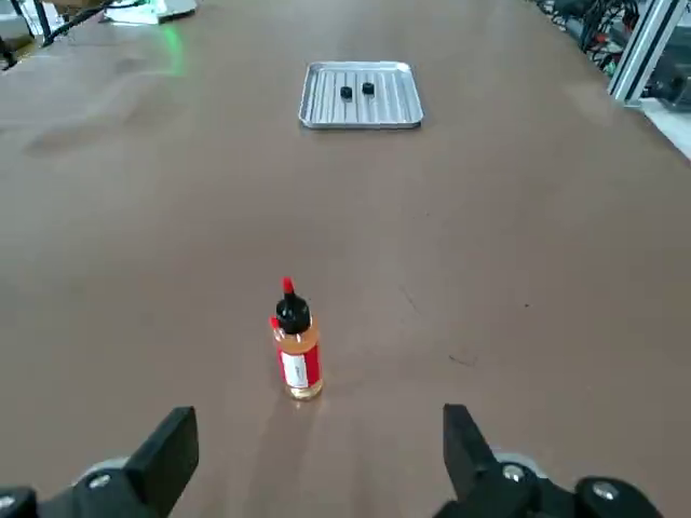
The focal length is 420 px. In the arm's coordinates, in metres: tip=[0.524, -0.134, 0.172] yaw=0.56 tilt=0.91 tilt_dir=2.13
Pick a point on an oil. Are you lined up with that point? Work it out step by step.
Oil: at (297, 350)
Where the gripper would land, going straight down: below the image
Gap right in the image: about -0.026 m
Gap up in the image: about 0.092 m
Image right, in the arm's axes = (cos(yaw), sin(yaw)) = (cos(0.56), sin(0.56)) = (0.847, 0.531)
Image up, in the arm's axes = (-sin(yaw), cos(yaw)) = (-0.531, 0.847)
Move = gap right * image right + gap up * image up = -0.026 * (0.847, 0.531) + 0.092 * (-0.531, 0.847) = (-0.071, 0.064) m
Goal = tip + move = (0.524, -0.134) + (-0.071, 0.064) = (0.453, -0.070) m
Length of the move = sqrt((-0.071)^2 + 0.064^2) = 0.096 m
Lined up (within 0.02 m)? 0.096 >= 0.02, so no
